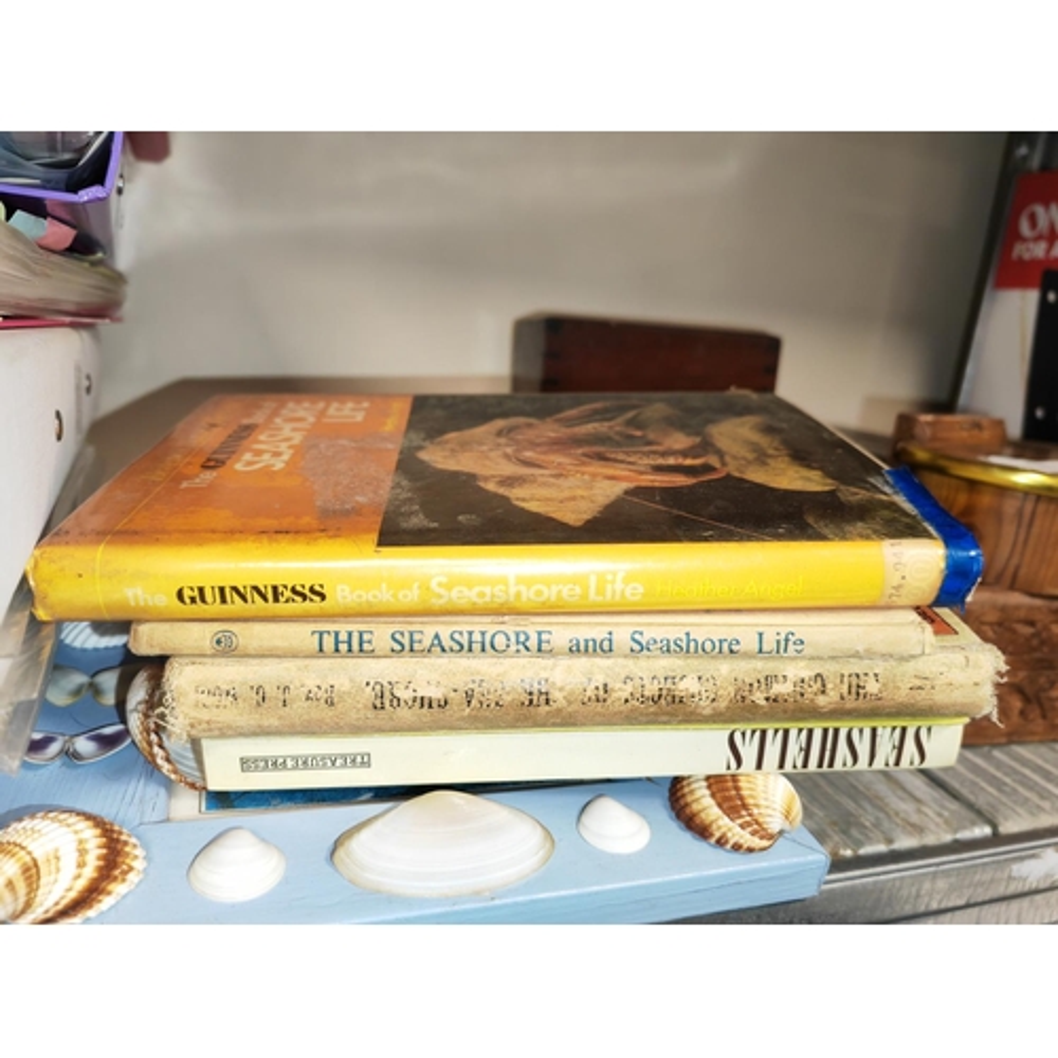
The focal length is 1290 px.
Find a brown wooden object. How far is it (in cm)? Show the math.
Location: (637, 356)
Edges: (515, 352), (777, 360)
Apparent size = √((777 - 515)² + (360 - 352)²) = 262 px
Real size ≈ 10.3 cm
Distance from the camera = focal length · real size / apparent size = 1290 · 10.3 / 262 = 50.7 cm
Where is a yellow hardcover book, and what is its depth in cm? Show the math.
Location: (502, 511)
Edges: (37, 553), (942, 511)
Apparent size = √((942 - 37)² + (553 - 511)²) = 906 px
Real size ≈ 22.7 cm
Distance from the camera = focal length · real size / apparent size = 1290 · 22.7 / 906 = 32.3 cm
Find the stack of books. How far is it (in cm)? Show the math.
Location: (527, 595)
Edges: (28, 570), (959, 604)
Apparent size = √((959 - 28)² + (604 - 570)²) = 932 px
Real size ≈ 23.3 cm
Distance from the camera = focal length · real size / apparent size = 1290 · 23.3 / 932 = 32.2 cm
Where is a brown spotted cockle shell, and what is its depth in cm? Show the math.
Location: (737, 809)
Edges: (669, 800), (800, 815)
Apparent size = √((800 - 669)² + (815 - 800)²) = 132 px
Real size ≈ 3.5 cm
Distance from the camera = focal length · real size / apparent size = 1290 · 3.5 / 132 = 34.2 cm
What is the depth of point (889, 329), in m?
0.570
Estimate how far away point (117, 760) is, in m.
0.355
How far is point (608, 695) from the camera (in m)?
0.322
